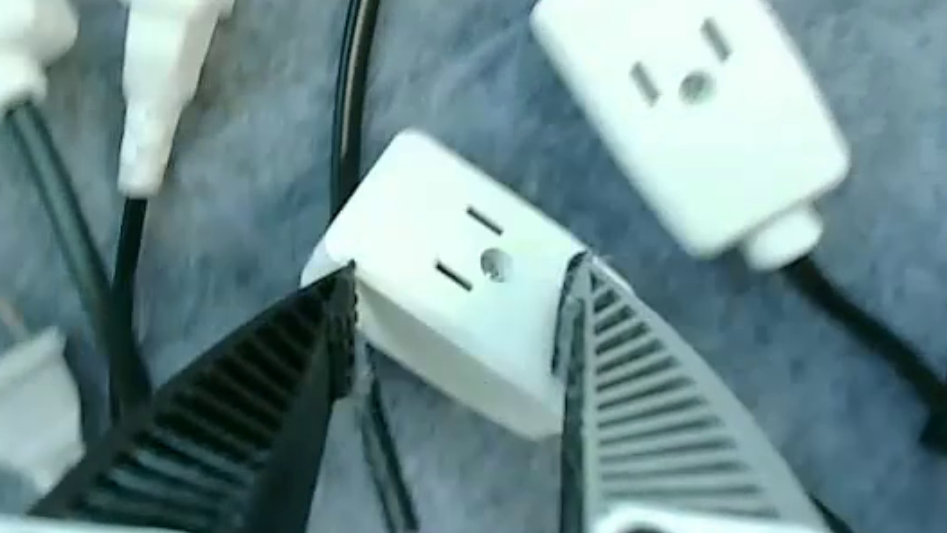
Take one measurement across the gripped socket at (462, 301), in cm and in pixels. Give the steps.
True size ≈ 3.6 cm
Edge pixels: (415, 372), (530, 204)
Apparent size = √((530 - 415)² + (372 - 204)²) = 204 px
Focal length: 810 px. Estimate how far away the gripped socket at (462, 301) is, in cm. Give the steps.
Depth = focal length × true size / apparent size = 810 × 3.6 / 204 = 14.3 cm
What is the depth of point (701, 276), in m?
0.143
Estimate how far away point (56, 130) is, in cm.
15.5
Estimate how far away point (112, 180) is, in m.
0.154
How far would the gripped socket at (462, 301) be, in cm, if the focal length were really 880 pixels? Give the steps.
Depth = focal length × true size / apparent size = 880 × 3.6 / 204 = 15.5 cm
